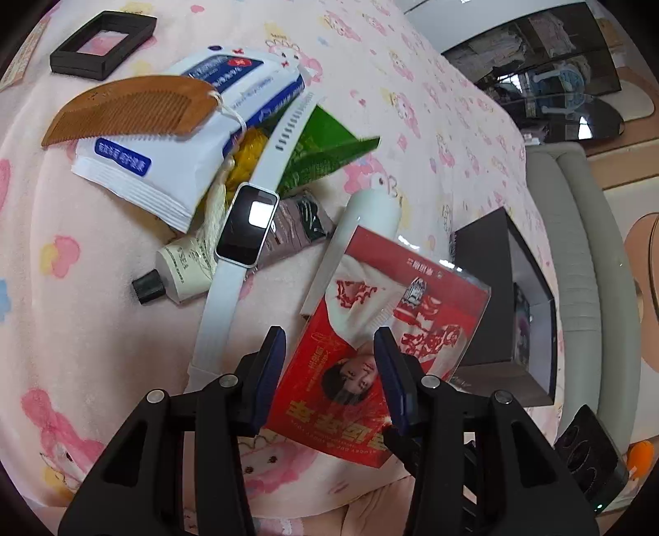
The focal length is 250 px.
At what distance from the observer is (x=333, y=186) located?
194 millimetres

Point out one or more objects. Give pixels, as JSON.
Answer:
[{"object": "grey sofa", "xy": [577, 256]}]

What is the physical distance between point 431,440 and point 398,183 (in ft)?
0.81

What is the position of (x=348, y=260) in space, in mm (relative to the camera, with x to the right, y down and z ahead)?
(10, -4, 128)

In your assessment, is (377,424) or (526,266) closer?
(377,424)

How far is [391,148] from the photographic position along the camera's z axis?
0.26m

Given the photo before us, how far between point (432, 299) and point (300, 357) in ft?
0.24

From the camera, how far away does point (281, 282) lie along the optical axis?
156mm

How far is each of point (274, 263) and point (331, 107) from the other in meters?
0.17

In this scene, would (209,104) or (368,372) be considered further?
(368,372)

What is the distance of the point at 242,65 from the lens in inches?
4.38

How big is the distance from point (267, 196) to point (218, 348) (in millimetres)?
77

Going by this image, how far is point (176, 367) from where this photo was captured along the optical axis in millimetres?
105

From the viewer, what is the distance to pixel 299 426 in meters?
0.12

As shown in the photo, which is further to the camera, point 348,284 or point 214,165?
point 348,284

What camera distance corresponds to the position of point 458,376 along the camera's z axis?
0.833 feet

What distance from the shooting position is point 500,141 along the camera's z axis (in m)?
0.74

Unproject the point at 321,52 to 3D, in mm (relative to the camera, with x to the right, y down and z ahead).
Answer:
(-7, -258, 221)
